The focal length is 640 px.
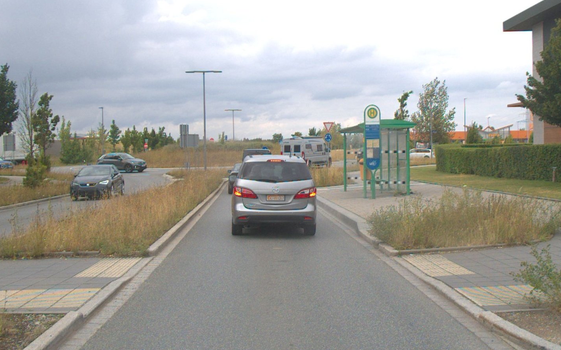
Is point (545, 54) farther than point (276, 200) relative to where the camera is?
Yes

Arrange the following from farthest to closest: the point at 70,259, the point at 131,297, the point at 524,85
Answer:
the point at 524,85, the point at 70,259, the point at 131,297

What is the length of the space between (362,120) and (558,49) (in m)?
7.57

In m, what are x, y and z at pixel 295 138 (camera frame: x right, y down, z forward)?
(1.18, -2.65, 48.83)

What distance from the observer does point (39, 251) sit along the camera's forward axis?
9.94m

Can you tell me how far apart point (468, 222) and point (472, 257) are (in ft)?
5.17

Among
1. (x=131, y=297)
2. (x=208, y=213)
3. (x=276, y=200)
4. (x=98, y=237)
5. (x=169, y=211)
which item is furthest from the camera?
(x=208, y=213)

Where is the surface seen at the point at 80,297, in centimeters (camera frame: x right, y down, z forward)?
(-214, 124, 685)

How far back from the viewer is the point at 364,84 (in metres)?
20.7

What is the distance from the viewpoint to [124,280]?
7913mm

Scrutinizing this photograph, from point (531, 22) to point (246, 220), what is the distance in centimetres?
3268

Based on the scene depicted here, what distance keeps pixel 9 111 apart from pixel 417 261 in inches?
1512

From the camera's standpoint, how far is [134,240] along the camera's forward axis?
34.3 ft

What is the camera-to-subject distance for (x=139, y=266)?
9.08 m

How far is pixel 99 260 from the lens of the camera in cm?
969

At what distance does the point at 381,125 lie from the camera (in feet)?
68.5

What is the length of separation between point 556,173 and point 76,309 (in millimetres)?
22073

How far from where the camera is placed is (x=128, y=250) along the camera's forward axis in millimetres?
10034

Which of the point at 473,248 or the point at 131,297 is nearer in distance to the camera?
the point at 131,297

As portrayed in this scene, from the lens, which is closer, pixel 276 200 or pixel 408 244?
pixel 408 244

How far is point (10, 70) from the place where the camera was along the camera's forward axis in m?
42.5

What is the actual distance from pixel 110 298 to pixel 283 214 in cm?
558

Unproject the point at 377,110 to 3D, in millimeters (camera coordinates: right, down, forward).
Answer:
(3180, -2024, 20787)
